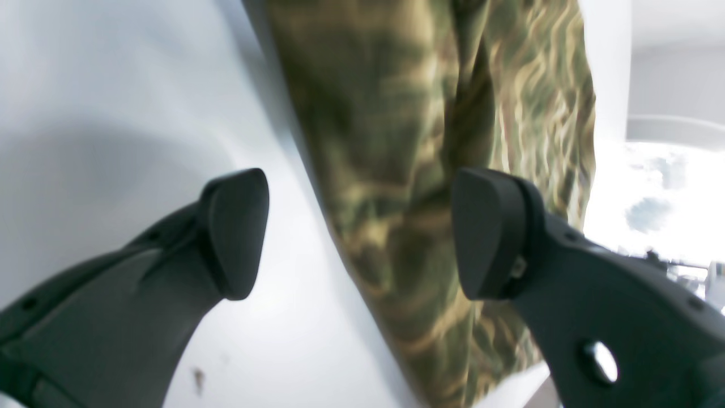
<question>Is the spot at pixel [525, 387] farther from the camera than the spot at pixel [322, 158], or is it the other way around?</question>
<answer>the spot at pixel [525, 387]</answer>
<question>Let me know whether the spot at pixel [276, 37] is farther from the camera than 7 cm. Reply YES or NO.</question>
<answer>YES</answer>
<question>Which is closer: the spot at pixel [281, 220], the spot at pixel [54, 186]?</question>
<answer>the spot at pixel [54, 186]</answer>
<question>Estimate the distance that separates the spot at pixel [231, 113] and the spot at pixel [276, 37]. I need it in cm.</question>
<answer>around 3.7 cm</answer>
